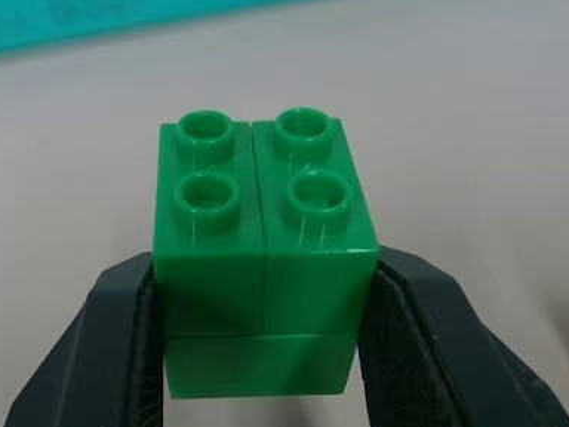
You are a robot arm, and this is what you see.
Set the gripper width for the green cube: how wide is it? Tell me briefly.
The green cube has a width of 3.1 centimetres.
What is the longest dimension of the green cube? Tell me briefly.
The true length of the green cube, not its pixel size, is 4.9 centimetres.
